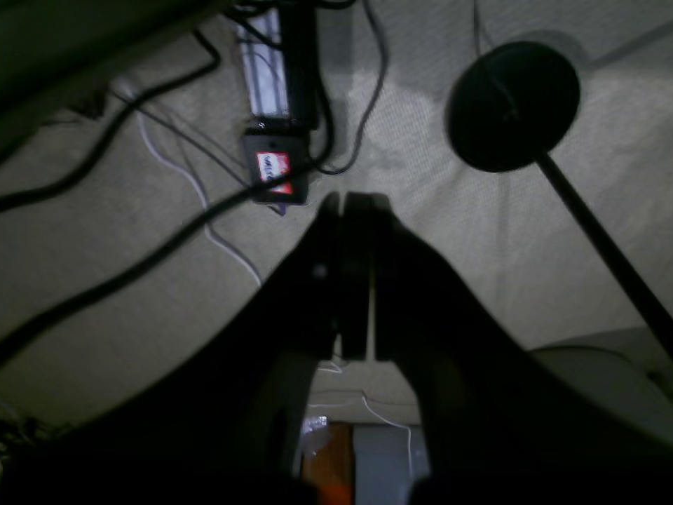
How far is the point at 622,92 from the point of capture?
17.99 inches

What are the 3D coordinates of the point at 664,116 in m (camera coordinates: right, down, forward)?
(0.430, -0.178, 0.470)

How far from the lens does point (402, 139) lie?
510 millimetres

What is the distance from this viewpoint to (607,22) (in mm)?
412

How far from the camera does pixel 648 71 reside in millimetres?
439

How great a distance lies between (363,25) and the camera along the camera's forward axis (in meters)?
0.427

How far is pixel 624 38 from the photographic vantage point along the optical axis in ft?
1.378

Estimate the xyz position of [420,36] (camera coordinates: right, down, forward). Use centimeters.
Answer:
(9.6, -24.7, 43.2)

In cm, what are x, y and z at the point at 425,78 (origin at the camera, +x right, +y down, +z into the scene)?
(10.9, -21.1, 46.0)

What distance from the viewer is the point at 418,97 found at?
1.554ft

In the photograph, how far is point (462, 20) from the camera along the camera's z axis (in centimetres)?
41.9

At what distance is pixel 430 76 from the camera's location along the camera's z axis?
459 mm
